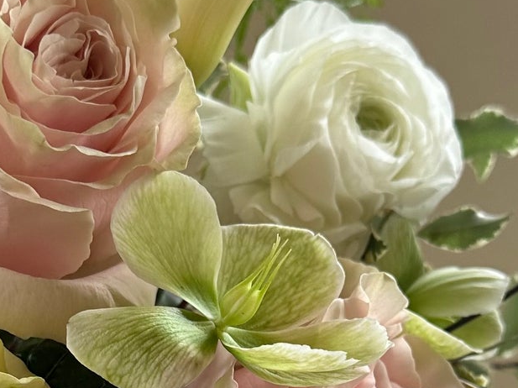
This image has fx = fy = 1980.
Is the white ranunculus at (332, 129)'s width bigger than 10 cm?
nope

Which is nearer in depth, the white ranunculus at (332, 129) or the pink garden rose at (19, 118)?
the pink garden rose

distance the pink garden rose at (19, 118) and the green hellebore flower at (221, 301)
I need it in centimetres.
approximately 5.9 cm

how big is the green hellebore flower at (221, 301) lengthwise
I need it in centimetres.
approximately 6.5 cm

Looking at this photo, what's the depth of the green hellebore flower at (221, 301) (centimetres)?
approximately 43.2 cm

